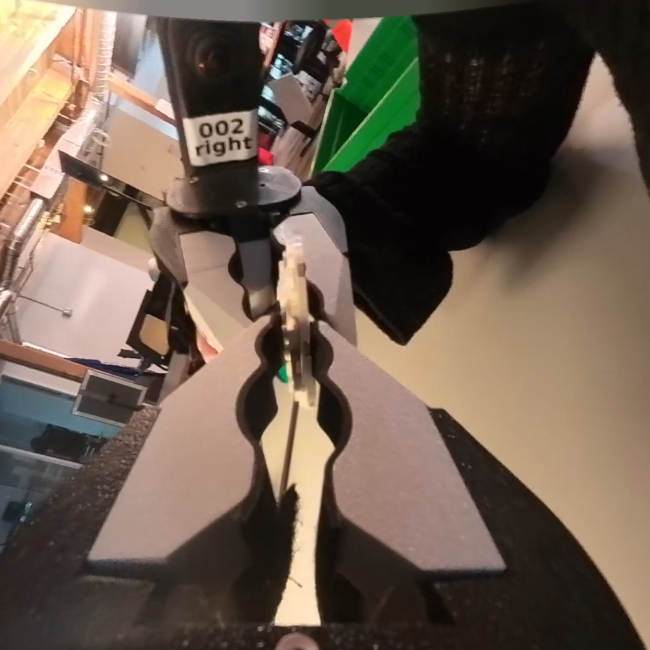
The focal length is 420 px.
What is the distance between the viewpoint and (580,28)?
0.20 m

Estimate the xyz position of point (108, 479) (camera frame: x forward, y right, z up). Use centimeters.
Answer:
(7.2, -4.0, -2.9)

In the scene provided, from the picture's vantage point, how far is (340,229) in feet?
0.70

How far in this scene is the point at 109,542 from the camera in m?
0.06

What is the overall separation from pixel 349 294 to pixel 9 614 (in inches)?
5.85

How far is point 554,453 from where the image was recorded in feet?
0.90

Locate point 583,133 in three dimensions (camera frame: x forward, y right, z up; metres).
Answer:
(0.379, 0.207, 0.151)

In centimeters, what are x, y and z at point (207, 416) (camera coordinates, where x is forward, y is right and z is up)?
(8.9, -2.6, -2.1)

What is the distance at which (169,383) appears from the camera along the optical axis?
273.7 cm

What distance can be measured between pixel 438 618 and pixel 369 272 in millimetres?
268

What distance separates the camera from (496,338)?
1.175 feet

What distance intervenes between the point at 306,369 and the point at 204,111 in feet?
0.51

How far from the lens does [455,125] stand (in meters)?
0.35

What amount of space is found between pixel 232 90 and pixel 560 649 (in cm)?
23.8

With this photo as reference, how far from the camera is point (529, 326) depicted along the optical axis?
1.098 feet

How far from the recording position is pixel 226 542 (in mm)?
63
